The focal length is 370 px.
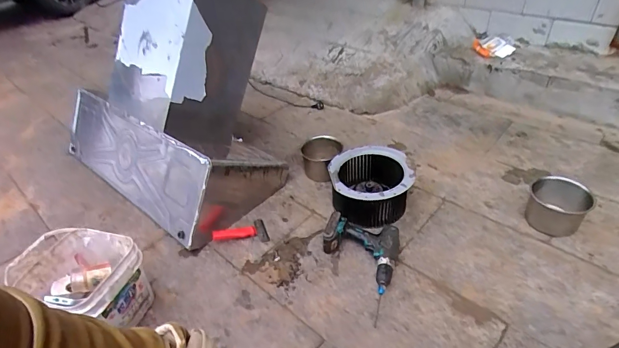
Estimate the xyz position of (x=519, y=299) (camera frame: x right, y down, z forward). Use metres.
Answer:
(0.514, 0.308, 0.912)

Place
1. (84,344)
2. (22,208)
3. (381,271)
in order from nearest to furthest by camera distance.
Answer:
1. (84,344)
2. (381,271)
3. (22,208)

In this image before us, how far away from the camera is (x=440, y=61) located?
194.1 cm

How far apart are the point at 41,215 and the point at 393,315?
3.930 ft

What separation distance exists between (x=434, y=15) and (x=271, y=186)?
153.2 centimetres

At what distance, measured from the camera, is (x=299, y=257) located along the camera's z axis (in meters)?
1.030

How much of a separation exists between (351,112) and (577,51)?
119.4cm

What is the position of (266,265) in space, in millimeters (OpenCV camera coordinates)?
(-118, 252, 1019)

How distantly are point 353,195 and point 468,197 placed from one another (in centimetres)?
43.0

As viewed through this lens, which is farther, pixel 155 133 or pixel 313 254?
pixel 155 133

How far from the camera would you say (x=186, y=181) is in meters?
1.104

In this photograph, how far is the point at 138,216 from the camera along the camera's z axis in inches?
49.17

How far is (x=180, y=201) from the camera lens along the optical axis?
1.116 metres

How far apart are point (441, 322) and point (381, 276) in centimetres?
16.9

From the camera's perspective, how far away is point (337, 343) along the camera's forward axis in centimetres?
85.6

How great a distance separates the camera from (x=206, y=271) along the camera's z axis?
104.3cm

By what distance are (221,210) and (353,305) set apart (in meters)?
0.549

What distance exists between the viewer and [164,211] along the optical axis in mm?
1165

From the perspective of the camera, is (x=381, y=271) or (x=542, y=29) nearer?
(x=381, y=271)

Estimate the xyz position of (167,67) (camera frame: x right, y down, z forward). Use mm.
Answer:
(-501, -376, 1316)

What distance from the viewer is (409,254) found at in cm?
103.0

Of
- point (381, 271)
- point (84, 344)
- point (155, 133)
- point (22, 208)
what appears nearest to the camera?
point (84, 344)

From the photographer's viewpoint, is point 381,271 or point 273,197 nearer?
point 381,271
